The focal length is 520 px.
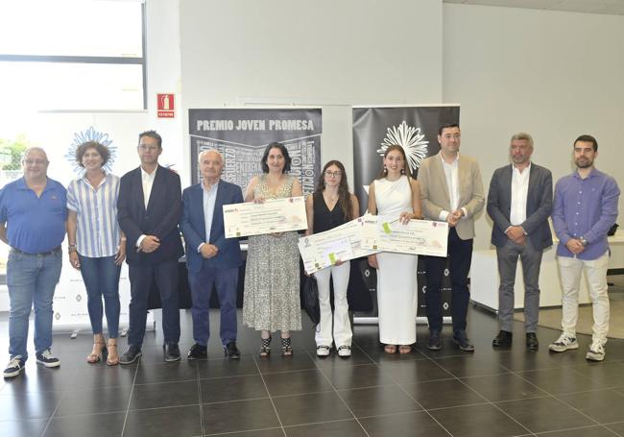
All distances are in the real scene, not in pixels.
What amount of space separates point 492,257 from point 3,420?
4503 millimetres

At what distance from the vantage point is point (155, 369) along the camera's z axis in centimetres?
377

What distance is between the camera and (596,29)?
22.9 ft

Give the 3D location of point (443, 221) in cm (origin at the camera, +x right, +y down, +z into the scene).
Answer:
(99, 2, 393)

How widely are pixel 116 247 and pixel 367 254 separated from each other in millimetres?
1840

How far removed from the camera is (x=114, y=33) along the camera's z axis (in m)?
6.27

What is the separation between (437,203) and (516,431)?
1.82 metres

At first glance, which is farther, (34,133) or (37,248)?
(34,133)

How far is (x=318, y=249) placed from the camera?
377 centimetres

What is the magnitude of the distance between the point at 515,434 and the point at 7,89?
628cm

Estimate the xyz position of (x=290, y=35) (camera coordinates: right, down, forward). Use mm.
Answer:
(-246, -2088, 5914)

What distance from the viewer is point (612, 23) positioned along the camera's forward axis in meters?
7.05

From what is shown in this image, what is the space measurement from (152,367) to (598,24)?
7.02 m

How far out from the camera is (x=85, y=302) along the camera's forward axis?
4.79m

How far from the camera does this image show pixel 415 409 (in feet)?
9.77

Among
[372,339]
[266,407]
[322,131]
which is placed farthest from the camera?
[322,131]

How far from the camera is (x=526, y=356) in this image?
3910mm

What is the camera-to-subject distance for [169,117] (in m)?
6.12

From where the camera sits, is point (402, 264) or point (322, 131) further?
point (322, 131)

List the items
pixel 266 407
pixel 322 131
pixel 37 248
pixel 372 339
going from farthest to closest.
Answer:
pixel 322 131, pixel 372 339, pixel 37 248, pixel 266 407

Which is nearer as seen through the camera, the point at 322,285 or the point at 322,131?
the point at 322,285

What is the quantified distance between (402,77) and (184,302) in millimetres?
3560

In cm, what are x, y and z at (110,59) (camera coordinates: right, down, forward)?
(-242, -192, 625)
